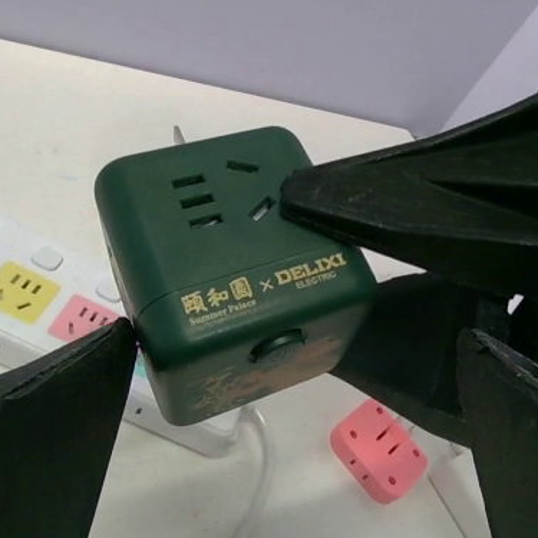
[request] If a push sent the dark green cube plug sliding toward the pink adapter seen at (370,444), which direction would it head from the camera's viewpoint, right or left?
[reply] Right
[request] If this shot were displayed unmirrored, unlike a selfie preview, is the dark green cube plug on the left or right of the pink adapter?
[reply] Left
[request] Suppose someone stood far beyond both objects, looking straight back toward the camera. Which would be farther from them, the dark green cube plug or the pink adapter?
[reply] The dark green cube plug
